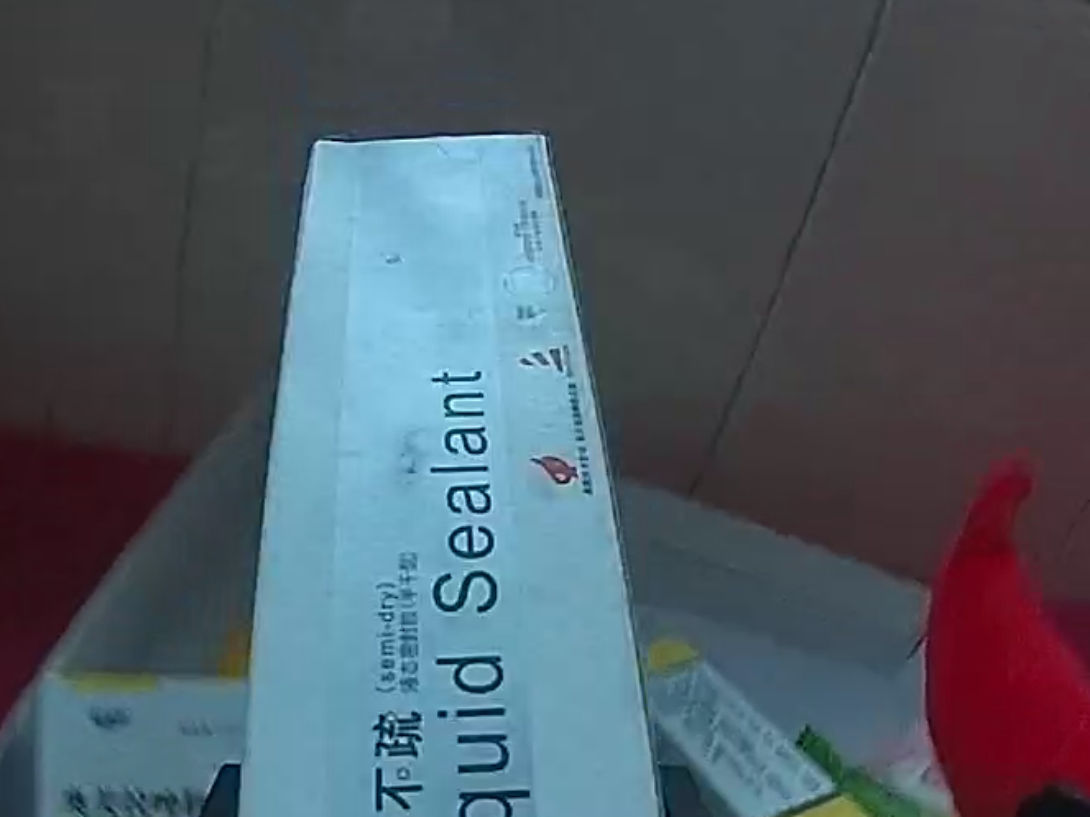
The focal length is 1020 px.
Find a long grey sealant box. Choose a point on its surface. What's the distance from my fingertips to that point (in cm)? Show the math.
Where the fingertips would meet: pixel (452, 791), depth ≈ 13.1 cm
Long grey sealant box: pixel (449, 738), depth ≈ 10.0 cm
Ahead = object depth − fingertip depth = 10.0 − 13.1 = -3.1 cm
Right of the fingertips ≈ 0.0 cm
Down from the fingertips ≈ -1.4 cm
Straight-line distance = √(ahead² + right² + down²) = √((-3.1)² + 0.0² + (-1.4)²) = 3.4 cm
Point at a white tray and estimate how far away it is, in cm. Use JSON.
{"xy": [811, 558], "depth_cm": 31.8}
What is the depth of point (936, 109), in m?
0.29
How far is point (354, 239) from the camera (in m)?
0.15
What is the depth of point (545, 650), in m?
0.10
